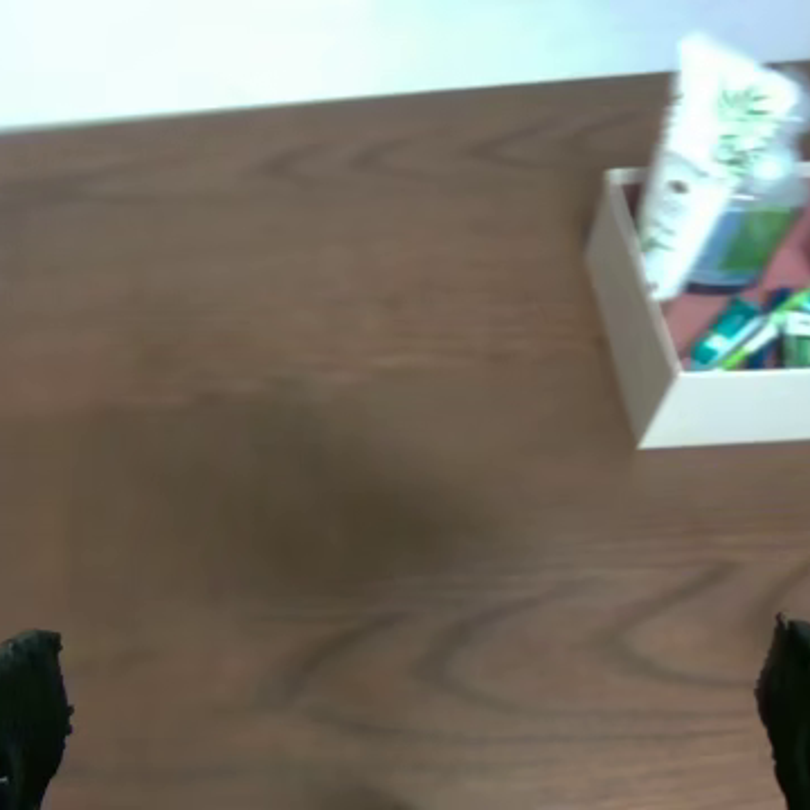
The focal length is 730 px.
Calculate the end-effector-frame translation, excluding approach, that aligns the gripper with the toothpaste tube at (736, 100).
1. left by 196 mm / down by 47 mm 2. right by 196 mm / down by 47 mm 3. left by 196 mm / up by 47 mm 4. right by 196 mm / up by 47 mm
4.
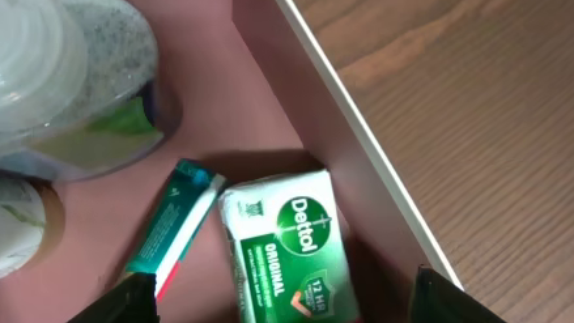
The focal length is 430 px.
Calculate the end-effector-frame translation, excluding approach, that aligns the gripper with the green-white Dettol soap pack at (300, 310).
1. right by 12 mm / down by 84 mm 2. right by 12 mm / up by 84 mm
1.
